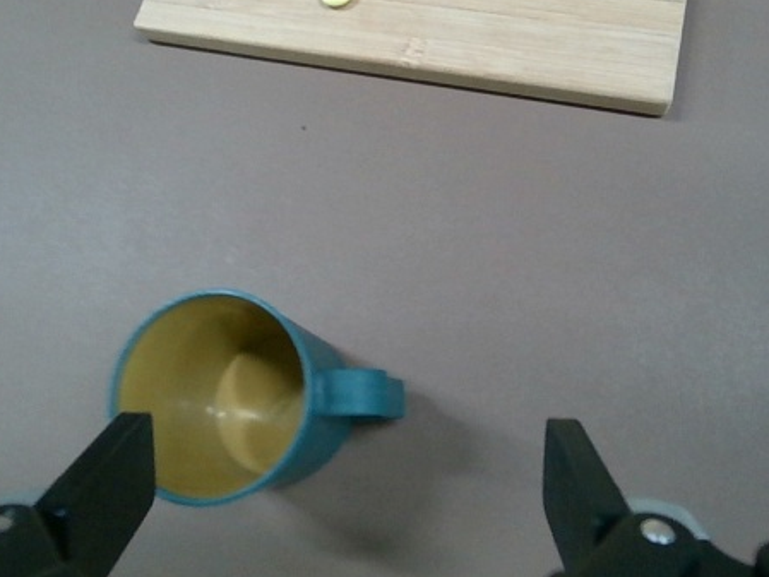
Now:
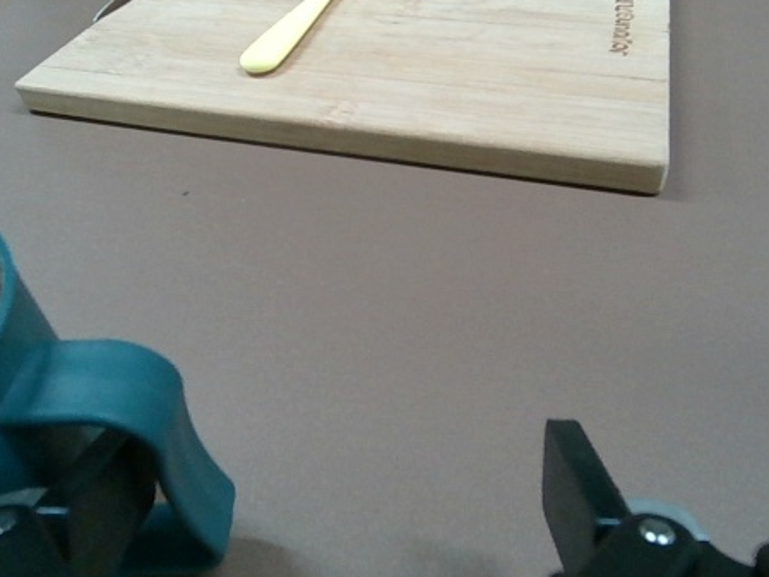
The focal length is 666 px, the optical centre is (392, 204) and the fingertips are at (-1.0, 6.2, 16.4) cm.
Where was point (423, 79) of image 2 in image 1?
[477, 6]
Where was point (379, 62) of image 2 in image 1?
out of view
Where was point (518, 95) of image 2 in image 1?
[557, 24]
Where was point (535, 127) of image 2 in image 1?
[570, 64]
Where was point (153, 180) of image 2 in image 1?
[274, 116]
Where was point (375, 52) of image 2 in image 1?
out of view
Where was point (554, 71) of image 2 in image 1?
out of view
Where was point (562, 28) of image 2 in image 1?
out of view
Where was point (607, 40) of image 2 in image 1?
out of view
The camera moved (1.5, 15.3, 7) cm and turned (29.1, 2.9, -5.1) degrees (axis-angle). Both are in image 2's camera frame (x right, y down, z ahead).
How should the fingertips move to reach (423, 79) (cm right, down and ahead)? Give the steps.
Same point in image 1: (477, 6)
Lens distortion: small
Corrected for the turn = (477, 6) rotated by (-29.1, -2.9, 5.1) degrees = (443, 359)
Shift in y = 359 - 79 = 280 px
Pixels from centre = 359 - 204 = 155 px
Depth = (focal length * move down - pixels from centre * move ahead) / shift = (666 * 15.3 - 155 * 7) / 280 = (10189.8 - 1085) / 280 = 9104.8 / 280 = 32.5 cm
Right of the camera = (x - centre x) * depth / focal length = (423 - 392) * 32.5 / 666 = 1.5 cm
Down from the camera = (y - centre y) * depth / focal length = (79 - 204) * 32.5 / 666 = -6.1 cm
From the fingertips = (right, down, depth) - fingertips = (1.5, -6.1, 32.5) - (-1.0, 6.2, 16.4) = (2.5, -12.3, 16.1) cm
Between the fingers? no
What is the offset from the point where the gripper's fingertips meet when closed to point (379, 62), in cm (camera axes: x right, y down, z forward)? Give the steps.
Same point in image 1: out of view, so can't triangulate
Depth by eye ~ 34.1 cm
Right of the camera = (x - centre x) * depth / focal length = (379 - 392) * 34.1 / 666 = -0.7 cm
Down from the camera = (y - centre y) * depth / focal length = (62 - 204) * 34.1 / 666 = -7.3 cm
From the fingertips = (right, down, depth) - fingertips = (-0.7, -7.3, 34.1) - (-1.0, 6.2, 16.4) = (0.3, -13.5, 17.7) cm
Between the fingers? no
